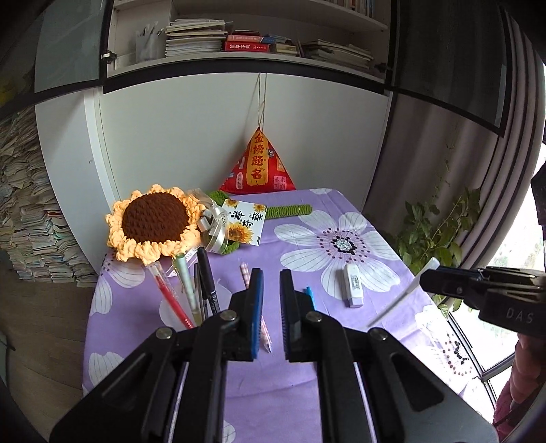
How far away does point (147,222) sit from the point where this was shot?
30.3 centimetres

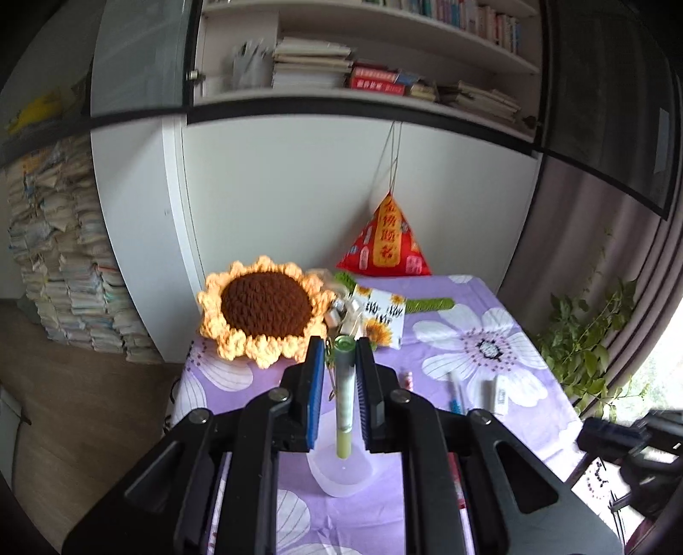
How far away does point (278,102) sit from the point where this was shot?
48.0 centimetres

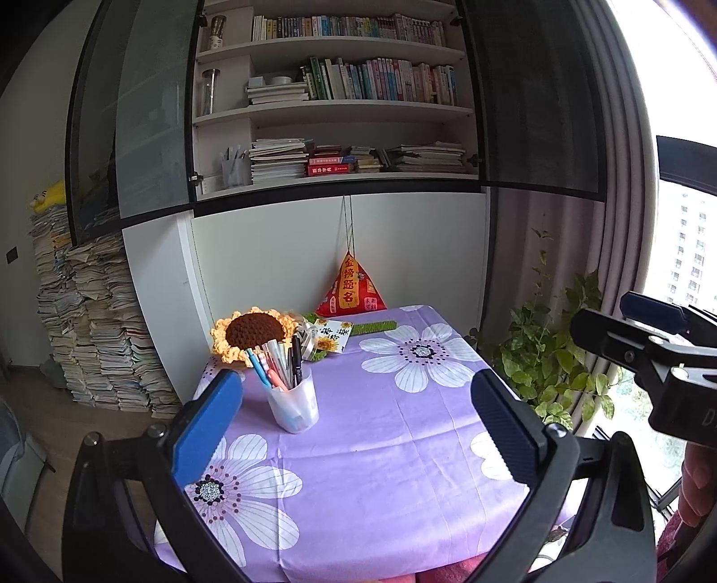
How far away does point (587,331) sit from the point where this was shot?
9.2 centimetres

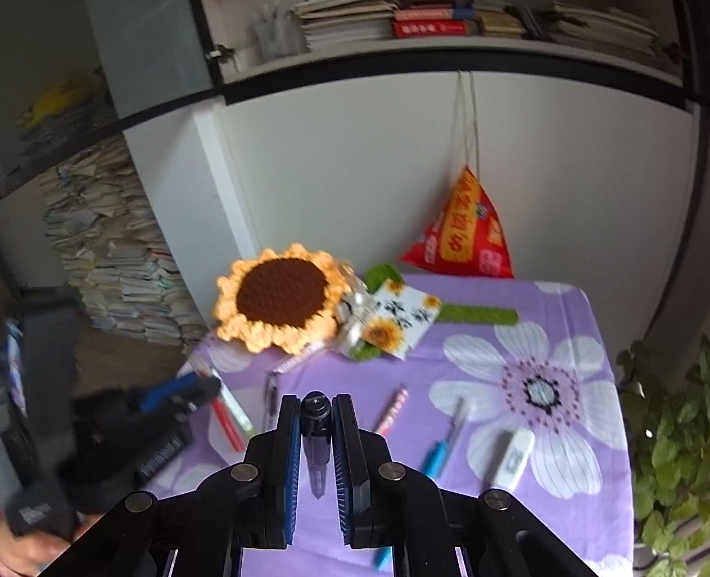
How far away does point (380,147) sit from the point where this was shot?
63.6 centimetres

